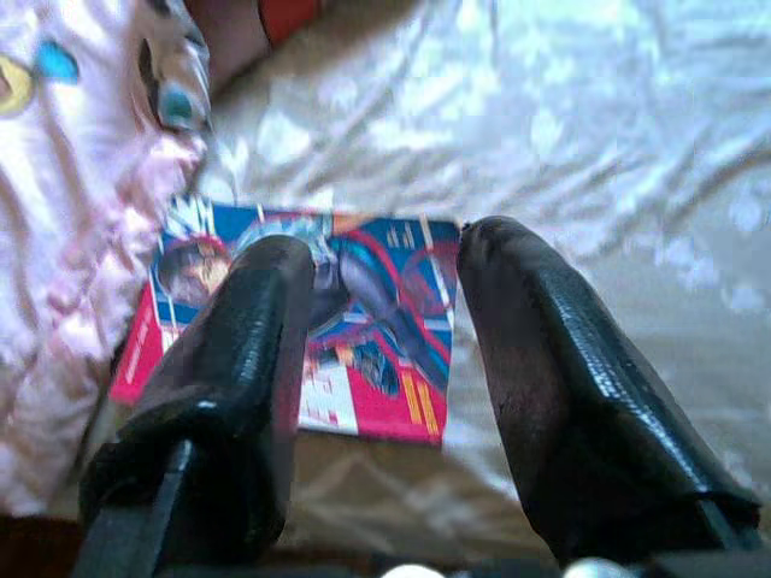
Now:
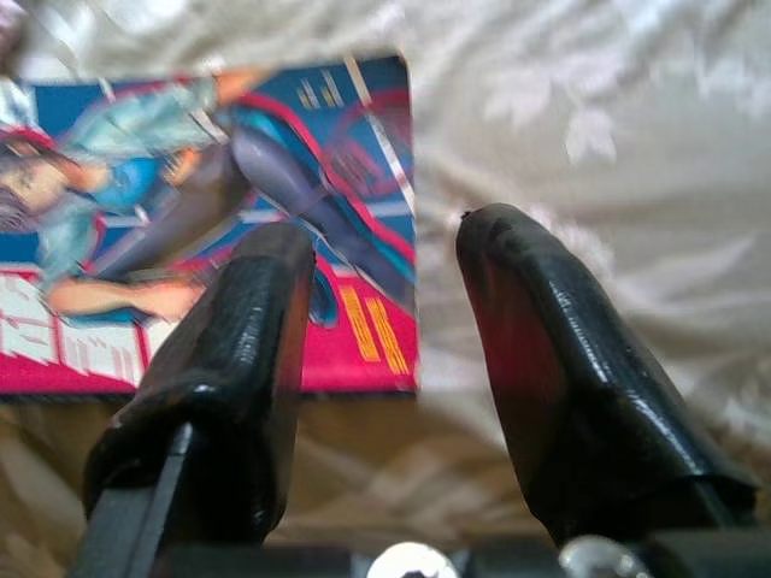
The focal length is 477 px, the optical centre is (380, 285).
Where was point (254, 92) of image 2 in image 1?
[358, 229]
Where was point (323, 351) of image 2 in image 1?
[388, 412]
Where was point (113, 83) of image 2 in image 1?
[265, 209]
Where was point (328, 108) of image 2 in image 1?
[404, 249]
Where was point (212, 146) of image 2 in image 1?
[326, 263]
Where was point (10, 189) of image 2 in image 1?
[199, 278]
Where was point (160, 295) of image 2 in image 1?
hidden
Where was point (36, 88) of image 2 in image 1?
[215, 206]
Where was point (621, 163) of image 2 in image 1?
hidden
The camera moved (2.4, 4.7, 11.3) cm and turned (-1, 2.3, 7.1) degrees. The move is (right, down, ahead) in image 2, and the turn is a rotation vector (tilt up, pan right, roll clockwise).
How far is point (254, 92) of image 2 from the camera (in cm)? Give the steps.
In image 1: (358, 229)
Lens distortion: small
With the camera's turn undone = (358, 229) rotated by (1, -2.3, -7.1) degrees = (331, 225)
Disparity in y = 225 - 92 = 133 px
Pixels from centre = 225 - 285 = -60 px
Depth = (focal length * move down - pixels from centre * move ahead) / disparity = (477 * 4.7 - (-60) * 11.3) / 133 = (2241.9 - (-678)) / 133 = 2919.9 / 133 = 22.0 cm
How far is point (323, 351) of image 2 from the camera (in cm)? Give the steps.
In image 1: (388, 412)
Lens distortion: small
With the camera's turn undone = (388, 412) rotated by (1, -2.3, -7.1) degrees = (384, 402)
Disparity in x = 384 - 323 = 61 px
Pixels from centre = 384 - 380 = 4 px
Depth = (focal length * move right - pixels from centre * move ahead) / disparity = (477 * 2.4 - 4 * 11.3) / 61 = (1144.8 - 45.2) / 61 = 1099.6 / 61 = 18.0 cm
